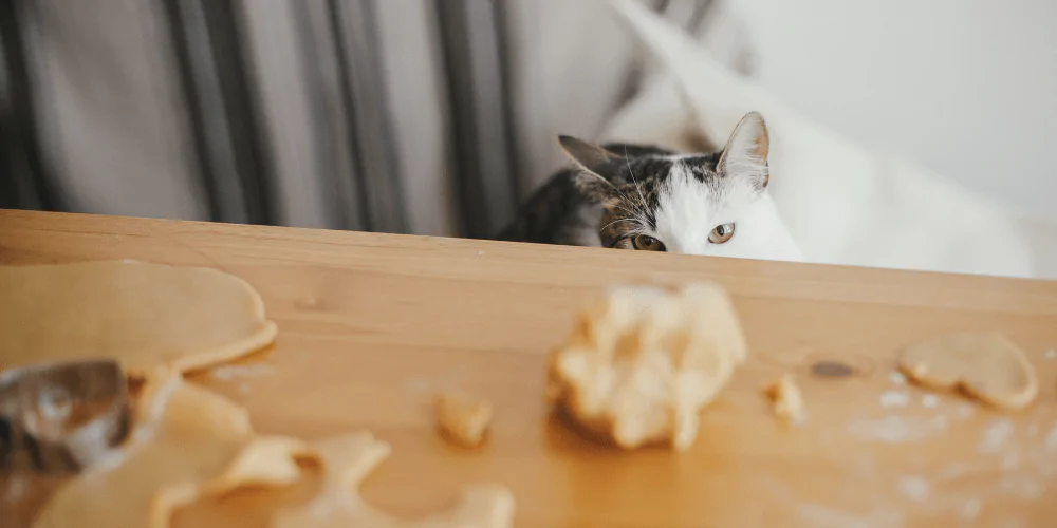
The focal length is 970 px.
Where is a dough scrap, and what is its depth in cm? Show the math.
Position in the image: (648, 363)
Edges: (553, 403), (737, 319)
Span in the image = sqrt((737 - 553)**2 + (403 - 319)**2) = 202 px
Real span ~ 8.7 cm
Depth = focal length * real span / span in the image = 970 * 8.7 / 202 = 41.8 cm
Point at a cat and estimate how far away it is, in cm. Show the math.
Position in the image: (661, 201)
Edges: (525, 203), (768, 196)
Span in the image = sqrt((768 - 525)**2 + (203 - 196)**2) = 243 px
Real span ~ 16.3 cm
Depth = focal length * real span / span in the image = 970 * 16.3 / 243 = 65.1 cm
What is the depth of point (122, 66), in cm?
75.9
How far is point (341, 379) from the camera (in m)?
0.451
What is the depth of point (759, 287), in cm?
51.8
